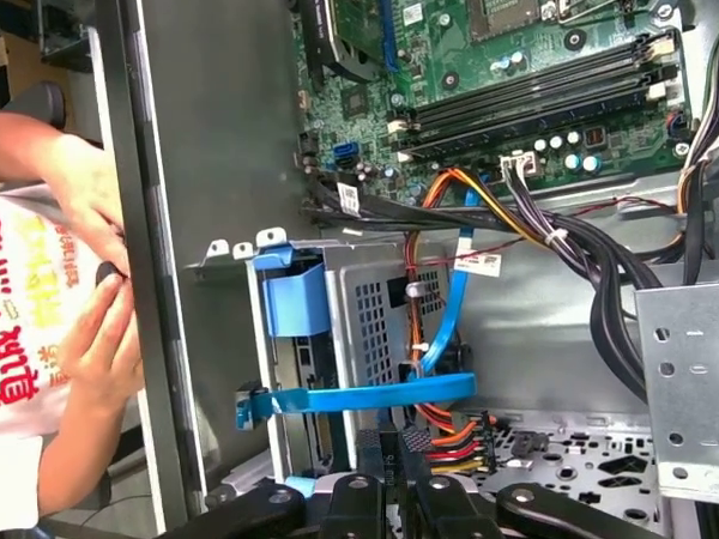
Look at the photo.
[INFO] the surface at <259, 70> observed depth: 12.8 inches
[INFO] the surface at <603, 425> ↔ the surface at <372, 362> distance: 6.4 inches
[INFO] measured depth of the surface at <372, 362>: 9.0 inches
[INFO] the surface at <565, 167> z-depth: 10.6 inches
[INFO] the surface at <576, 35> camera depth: 10.4 inches
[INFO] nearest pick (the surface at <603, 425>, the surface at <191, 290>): the surface at <191, 290>
